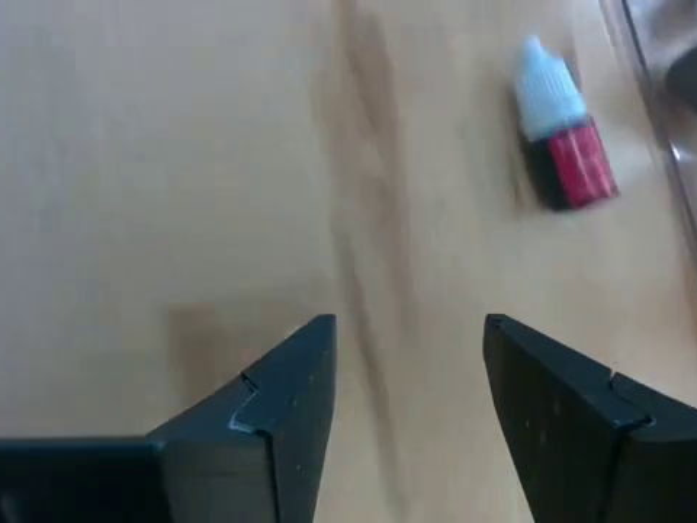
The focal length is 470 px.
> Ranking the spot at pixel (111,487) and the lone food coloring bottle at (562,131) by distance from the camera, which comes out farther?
The lone food coloring bottle at (562,131).
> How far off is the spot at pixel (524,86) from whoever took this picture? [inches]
The camera is 5.1 in from the spot at pixel (524,86).
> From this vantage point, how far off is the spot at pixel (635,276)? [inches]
Approximately 6.1 in.
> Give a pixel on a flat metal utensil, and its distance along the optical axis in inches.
I can't spot any flat metal utensil.
